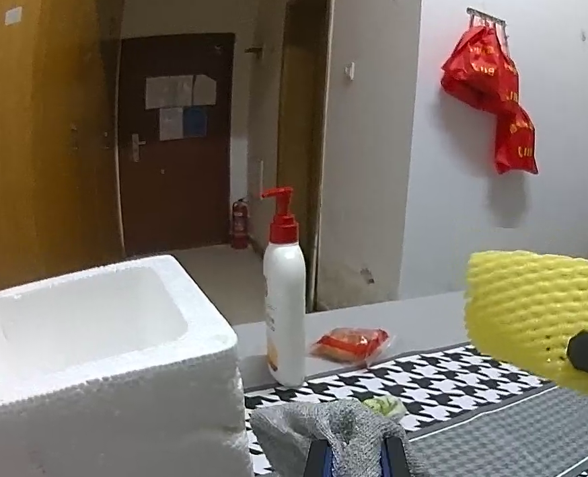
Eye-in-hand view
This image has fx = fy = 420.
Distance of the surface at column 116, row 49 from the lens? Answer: Roughly 309.3 centimetres
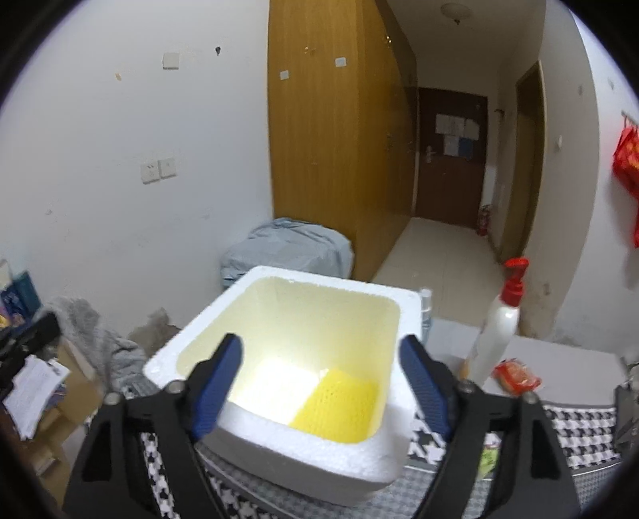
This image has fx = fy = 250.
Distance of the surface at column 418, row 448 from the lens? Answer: Roughly 21.2 centimetres
